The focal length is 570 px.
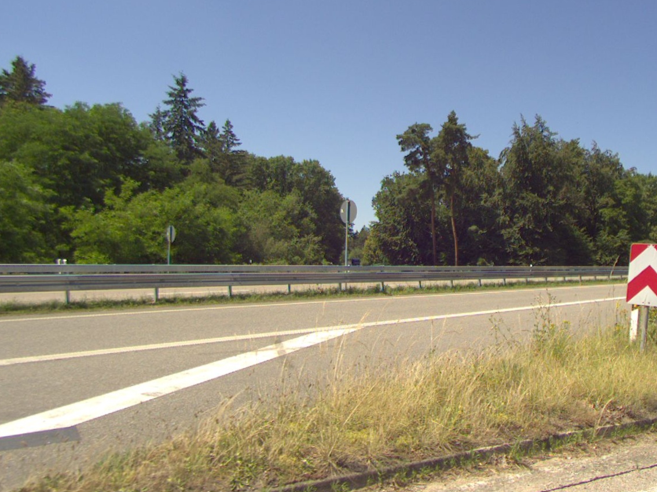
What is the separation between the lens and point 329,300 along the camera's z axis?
13889mm

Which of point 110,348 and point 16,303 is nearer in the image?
point 110,348

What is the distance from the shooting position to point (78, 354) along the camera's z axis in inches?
272

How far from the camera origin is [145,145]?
51417 millimetres

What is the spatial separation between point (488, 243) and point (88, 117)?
51361mm

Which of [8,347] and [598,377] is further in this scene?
[8,347]

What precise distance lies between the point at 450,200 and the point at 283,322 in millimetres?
70358

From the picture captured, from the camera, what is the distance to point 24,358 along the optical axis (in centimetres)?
676

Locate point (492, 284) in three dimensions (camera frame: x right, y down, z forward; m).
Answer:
(6.22, 1.38, 21.13)

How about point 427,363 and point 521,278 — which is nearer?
point 427,363

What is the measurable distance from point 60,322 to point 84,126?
43136mm

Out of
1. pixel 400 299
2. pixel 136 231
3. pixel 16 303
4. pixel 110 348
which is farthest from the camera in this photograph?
pixel 136 231

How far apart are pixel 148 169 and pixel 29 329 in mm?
44361

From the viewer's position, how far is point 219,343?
7944mm

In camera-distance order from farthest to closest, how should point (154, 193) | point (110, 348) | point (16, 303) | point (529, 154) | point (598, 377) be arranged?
point (529, 154) > point (154, 193) > point (16, 303) > point (110, 348) > point (598, 377)

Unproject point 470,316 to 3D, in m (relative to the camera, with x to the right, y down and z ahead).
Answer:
(2.92, 1.39, 11.42)

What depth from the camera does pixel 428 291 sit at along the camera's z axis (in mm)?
17331

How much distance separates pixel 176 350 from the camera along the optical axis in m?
7.38

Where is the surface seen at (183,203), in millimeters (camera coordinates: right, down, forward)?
(-11877, -3356, 48464)

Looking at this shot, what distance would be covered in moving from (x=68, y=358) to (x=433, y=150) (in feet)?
240

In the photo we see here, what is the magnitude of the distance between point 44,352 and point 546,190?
72401 mm

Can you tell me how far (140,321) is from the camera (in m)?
9.68

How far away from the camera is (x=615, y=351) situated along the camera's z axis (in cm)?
606
